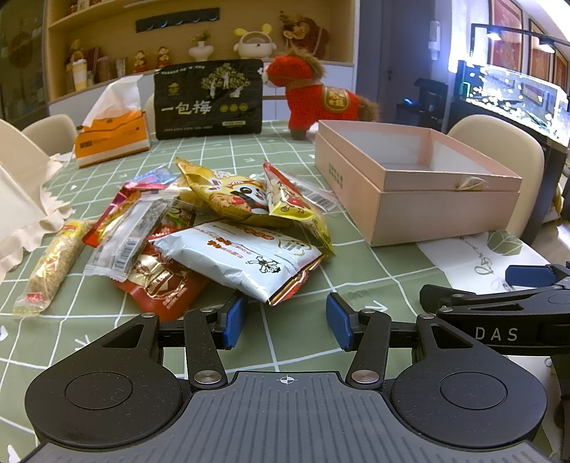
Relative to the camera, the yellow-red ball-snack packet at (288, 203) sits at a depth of 7.6 in.
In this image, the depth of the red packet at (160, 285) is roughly 6.3 in.
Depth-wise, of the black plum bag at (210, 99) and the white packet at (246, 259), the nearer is the white packet.
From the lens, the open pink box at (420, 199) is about 7.8 in away.
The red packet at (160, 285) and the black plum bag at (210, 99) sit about 17.6 in from each other.
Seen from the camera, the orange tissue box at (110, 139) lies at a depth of 15.3 in.
